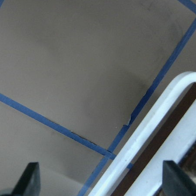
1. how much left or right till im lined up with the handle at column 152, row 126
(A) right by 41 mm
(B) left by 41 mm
A
